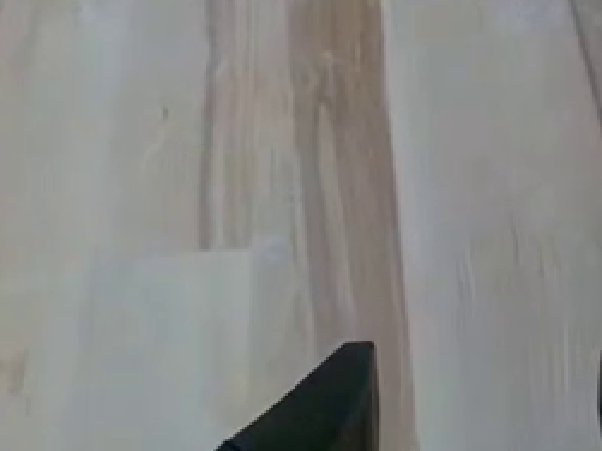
Depth reading at pixel [116, 152]? (Unit: m) Reply in plain English.
Roughly 0.256 m.
Range to pixel [34, 286]? (Unit: m) Reply in plain English.
Close to 0.233 m.
What's the distance to pixel [193, 73] from the camera position? (Unit: m) Reply in plain English.
About 0.271 m from the camera.
distance from camera to pixel [13, 73]? (Unit: m) Reply in plain English.
Depth: 0.277 m.
I'm wondering how far pixel [61, 236] is from pixel [193, 73]. (Unit: m) Reply in plain English.
My estimate is 0.071 m.
Give me the depth of pixel [61, 236]. (Unit: m) Reply in plain English.
Approximately 0.241 m.
